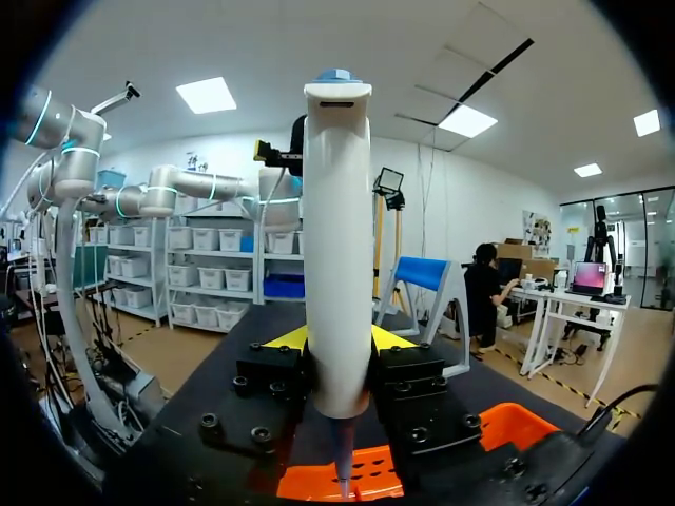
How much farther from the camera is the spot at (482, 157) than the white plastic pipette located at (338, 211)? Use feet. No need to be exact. 9
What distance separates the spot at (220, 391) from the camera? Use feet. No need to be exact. 1
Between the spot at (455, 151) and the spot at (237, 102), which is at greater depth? spot at (455, 151)
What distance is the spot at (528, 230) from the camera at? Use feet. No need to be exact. 11
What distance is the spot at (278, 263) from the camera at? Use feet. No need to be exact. 9
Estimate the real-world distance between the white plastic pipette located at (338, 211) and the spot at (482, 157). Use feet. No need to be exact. 13
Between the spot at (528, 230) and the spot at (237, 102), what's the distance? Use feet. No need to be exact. 17
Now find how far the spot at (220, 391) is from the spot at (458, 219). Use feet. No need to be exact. 11
